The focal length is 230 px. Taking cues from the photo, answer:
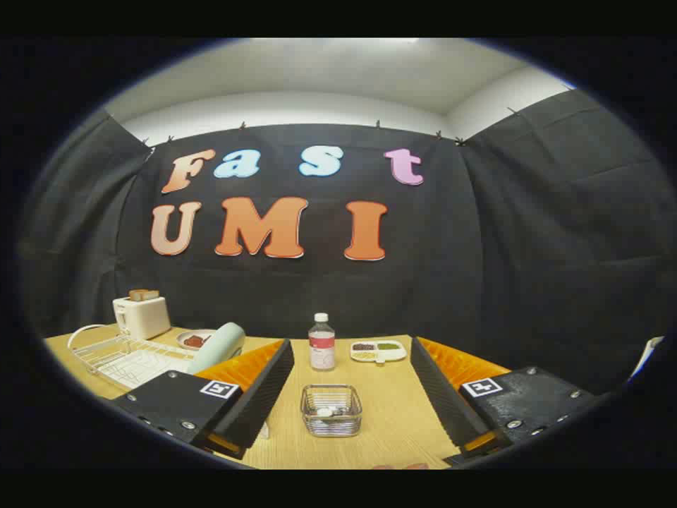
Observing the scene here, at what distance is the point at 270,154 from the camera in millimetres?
851

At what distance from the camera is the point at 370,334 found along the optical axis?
780mm

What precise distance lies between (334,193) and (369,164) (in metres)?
0.21

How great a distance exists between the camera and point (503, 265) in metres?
0.74

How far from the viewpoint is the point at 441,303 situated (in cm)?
80.6

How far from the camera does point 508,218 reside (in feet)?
2.37

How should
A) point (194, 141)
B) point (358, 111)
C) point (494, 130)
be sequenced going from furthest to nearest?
point (358, 111), point (194, 141), point (494, 130)

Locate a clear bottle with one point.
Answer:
(321, 343)

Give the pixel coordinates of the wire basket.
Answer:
(332, 410)

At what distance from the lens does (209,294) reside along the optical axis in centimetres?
76.3

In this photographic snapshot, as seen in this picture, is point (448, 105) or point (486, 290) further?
point (448, 105)

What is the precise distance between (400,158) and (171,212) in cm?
102.4

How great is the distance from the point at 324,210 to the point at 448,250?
50.8cm

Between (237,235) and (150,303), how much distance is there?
43.1 cm

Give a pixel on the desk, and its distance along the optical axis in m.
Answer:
(396, 430), 0.239 m

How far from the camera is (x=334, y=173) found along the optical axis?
0.85 m

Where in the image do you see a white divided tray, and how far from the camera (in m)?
(379, 351), 0.594 m

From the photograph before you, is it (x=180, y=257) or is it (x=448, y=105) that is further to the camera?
(x=448, y=105)

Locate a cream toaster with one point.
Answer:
[140, 315]

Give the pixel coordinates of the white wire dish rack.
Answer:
[125,358]

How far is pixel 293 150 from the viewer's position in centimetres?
86.0

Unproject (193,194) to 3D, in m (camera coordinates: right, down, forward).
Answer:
(-0.615, -0.297, 0.811)

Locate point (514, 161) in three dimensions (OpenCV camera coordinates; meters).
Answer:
(0.710, -0.444, 0.659)
